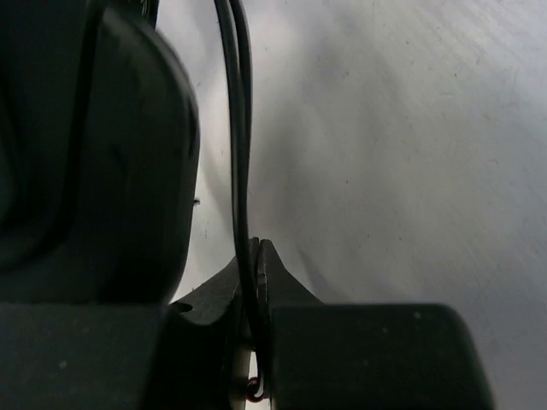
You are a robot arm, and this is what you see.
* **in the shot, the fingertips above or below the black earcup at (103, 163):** below
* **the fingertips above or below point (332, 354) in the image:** above
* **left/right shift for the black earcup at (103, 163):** left by 37 mm
